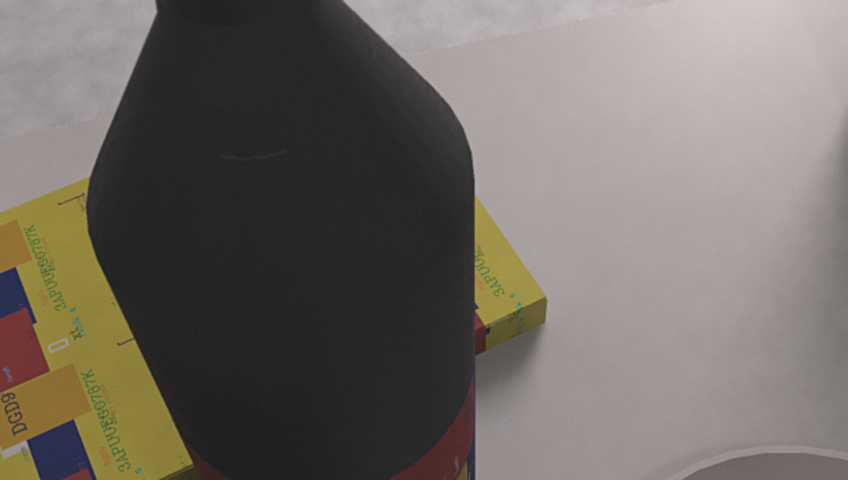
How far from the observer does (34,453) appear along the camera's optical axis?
0.461m

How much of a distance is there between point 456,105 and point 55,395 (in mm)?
238

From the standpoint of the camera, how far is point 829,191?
546mm

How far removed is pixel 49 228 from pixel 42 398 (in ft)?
0.284

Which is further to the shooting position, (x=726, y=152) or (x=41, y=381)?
(x=726, y=152)

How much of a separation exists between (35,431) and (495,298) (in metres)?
0.195

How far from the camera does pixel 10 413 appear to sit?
47.2cm

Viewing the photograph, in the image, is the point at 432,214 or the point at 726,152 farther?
the point at 726,152

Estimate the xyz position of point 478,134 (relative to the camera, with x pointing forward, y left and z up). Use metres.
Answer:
(0.573, -0.027, 0.052)

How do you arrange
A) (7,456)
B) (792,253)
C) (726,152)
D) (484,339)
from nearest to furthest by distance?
(7,456) < (484,339) < (792,253) < (726,152)

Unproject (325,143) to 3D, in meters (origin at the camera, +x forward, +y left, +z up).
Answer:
(0.224, 0.019, 0.018)

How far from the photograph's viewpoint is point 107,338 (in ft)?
1.609

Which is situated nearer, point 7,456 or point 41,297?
point 7,456

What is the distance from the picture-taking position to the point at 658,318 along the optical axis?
0.509 m

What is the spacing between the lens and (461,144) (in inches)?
10.34

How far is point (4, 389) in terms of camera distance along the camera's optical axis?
47.8 centimetres

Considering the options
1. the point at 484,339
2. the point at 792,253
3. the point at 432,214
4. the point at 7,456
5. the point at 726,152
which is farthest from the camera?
the point at 726,152

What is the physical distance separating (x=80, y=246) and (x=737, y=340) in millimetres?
290

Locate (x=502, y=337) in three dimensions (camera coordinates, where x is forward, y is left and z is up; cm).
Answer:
(50.1, -3.4, -4.2)

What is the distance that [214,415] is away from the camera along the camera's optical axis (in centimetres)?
27.3

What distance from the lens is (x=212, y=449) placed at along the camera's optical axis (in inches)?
11.59

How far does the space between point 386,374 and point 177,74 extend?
0.085 m
